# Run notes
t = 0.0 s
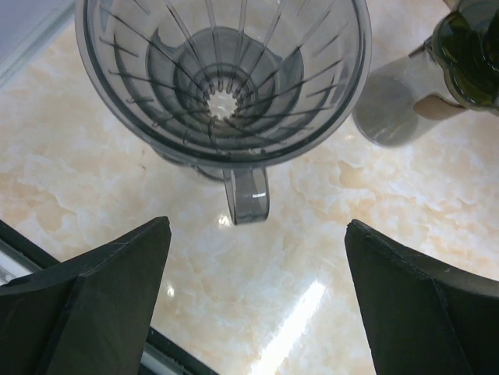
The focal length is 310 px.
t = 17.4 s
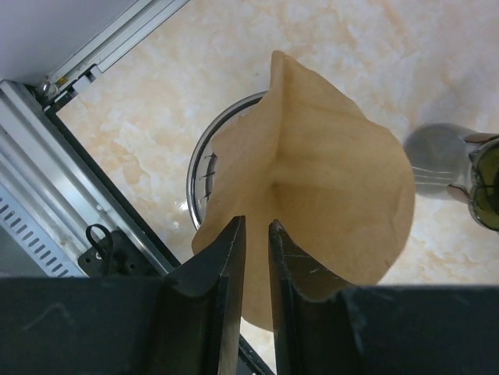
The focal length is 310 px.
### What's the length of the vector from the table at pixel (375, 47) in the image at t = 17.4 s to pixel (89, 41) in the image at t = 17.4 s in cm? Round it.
35 centimetres

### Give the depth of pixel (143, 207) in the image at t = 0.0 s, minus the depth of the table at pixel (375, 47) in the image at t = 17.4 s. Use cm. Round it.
-5 centimetres

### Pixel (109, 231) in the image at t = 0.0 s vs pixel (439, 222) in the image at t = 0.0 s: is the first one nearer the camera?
yes

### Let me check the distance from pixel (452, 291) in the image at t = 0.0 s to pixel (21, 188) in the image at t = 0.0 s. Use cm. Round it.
34 centimetres

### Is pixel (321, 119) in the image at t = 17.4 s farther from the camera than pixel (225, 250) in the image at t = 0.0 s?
no

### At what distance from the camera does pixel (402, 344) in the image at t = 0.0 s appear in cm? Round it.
9 centimetres

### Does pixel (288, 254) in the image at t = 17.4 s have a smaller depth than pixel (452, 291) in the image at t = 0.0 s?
no

